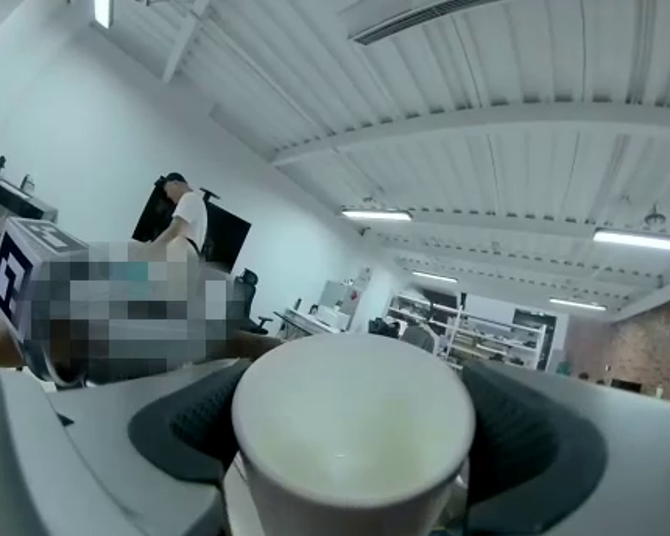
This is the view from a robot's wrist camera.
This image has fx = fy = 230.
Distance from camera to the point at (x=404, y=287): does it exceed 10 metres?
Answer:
No.
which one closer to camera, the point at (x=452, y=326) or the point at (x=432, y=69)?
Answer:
The point at (x=432, y=69).
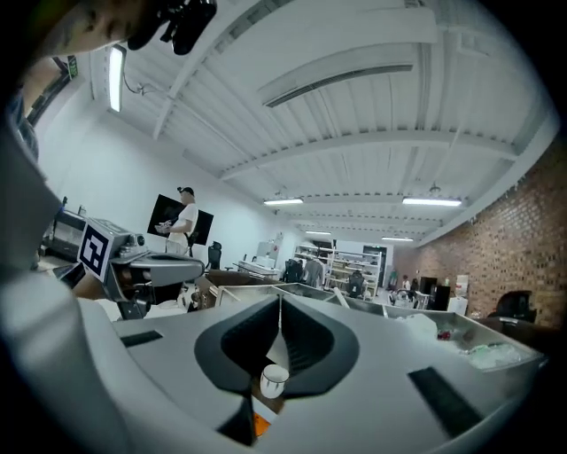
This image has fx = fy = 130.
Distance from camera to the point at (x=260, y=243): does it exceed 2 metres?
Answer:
Yes.
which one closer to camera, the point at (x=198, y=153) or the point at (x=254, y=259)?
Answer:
The point at (x=198, y=153).
